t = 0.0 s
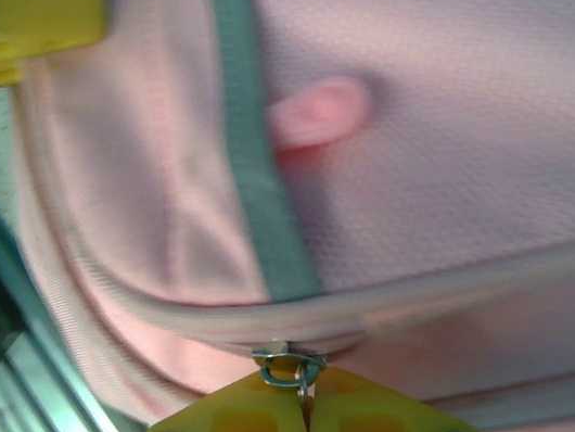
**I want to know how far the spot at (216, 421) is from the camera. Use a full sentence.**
Seen from the camera, the spot at (216, 421) lies at a depth of 6.8 cm.

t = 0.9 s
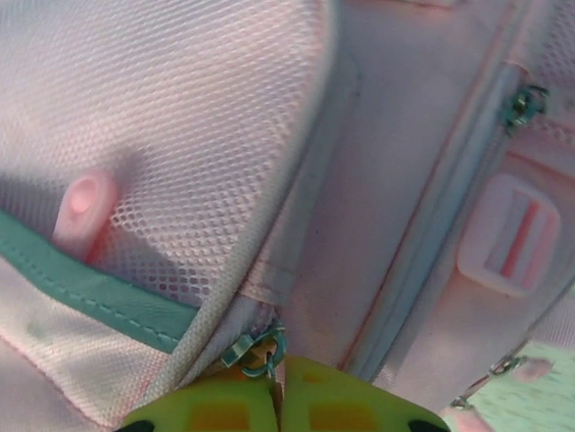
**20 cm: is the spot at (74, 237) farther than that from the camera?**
no

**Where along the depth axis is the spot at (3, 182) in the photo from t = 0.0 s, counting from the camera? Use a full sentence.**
The z-distance from the camera to the spot at (3, 182) in the photo from t = 0.0 s is 32.2 cm.

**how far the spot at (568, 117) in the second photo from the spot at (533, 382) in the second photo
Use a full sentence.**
The distance separating the spot at (568, 117) in the second photo and the spot at (533, 382) in the second photo is roughly 14.0 cm.

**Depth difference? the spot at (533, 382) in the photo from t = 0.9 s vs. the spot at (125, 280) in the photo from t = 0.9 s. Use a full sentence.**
From the viewpoint, the spot at (533, 382) in the photo from t = 0.9 s is farther than the spot at (125, 280) in the photo from t = 0.9 s by approximately 10.8 cm.

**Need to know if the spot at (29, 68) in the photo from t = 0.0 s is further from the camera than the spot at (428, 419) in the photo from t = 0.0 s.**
yes

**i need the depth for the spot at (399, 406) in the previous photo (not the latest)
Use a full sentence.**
From where the picture was taken, the spot at (399, 406) in the previous photo (not the latest) is about 6.9 cm away.

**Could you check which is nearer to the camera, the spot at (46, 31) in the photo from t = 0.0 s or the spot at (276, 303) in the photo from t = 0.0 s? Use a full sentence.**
Looking at the spot at (46, 31) in the photo from t = 0.0 s and the spot at (276, 303) in the photo from t = 0.0 s, what sits nearer the lens is the spot at (276, 303) in the photo from t = 0.0 s.

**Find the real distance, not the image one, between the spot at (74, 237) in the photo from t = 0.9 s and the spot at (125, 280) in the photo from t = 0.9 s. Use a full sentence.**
The real-world distance between the spot at (74, 237) in the photo from t = 0.9 s and the spot at (125, 280) in the photo from t = 0.9 s is approximately 1.8 cm.

